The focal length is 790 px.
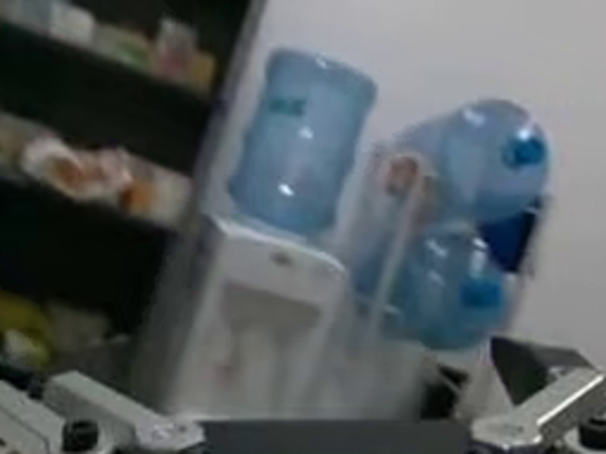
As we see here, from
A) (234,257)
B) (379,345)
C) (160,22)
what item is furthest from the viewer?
(379,345)

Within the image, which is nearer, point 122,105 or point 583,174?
point 122,105

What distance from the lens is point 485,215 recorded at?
1751 mm

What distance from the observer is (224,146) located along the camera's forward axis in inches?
76.21

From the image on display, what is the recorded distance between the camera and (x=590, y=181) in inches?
89.12

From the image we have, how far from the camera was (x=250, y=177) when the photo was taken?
1.75 metres

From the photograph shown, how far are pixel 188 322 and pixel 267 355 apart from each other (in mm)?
187

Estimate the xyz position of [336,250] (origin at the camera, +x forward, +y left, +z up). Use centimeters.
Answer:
(205.4, -8.3, -5.9)

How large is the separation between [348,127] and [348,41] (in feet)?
1.21

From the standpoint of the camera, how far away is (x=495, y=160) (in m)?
1.68

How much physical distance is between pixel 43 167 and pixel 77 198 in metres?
0.09

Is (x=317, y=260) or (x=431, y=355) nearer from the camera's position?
(x=317, y=260)

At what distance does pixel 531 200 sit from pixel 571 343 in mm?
720

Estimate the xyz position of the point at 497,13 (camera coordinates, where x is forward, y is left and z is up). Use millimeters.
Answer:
(2115, -527, 581)

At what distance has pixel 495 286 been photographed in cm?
168.6

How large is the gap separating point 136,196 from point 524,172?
83.4cm

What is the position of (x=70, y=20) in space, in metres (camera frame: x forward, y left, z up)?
(1.697, 0.520, 0.460)

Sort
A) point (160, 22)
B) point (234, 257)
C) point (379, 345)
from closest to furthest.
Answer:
point (234, 257)
point (160, 22)
point (379, 345)

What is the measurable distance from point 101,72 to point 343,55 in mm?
622

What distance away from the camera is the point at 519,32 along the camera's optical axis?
214.0 centimetres

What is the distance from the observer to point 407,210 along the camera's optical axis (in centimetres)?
176.8

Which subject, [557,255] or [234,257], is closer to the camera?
[234,257]

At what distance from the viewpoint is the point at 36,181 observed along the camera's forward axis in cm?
155.4
